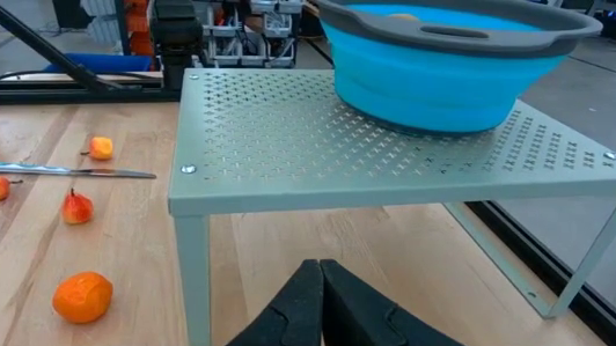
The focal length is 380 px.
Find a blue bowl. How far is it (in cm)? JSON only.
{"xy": [439, 85], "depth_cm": 22.8}
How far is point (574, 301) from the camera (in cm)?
34.6
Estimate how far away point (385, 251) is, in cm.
39.9
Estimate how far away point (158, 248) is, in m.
0.38
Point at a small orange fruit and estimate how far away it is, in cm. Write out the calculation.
Pixel: (82, 299)
Opposite edges: (59, 285), (106, 309)
Apparent size = √((106 - 59)² + (309 - 285)²) = 53 px
Physical size ≈ 4.2 cm
Depth = focal length × physical size / apparent size = 380 × 4.2 / 53 = 30.1 cm
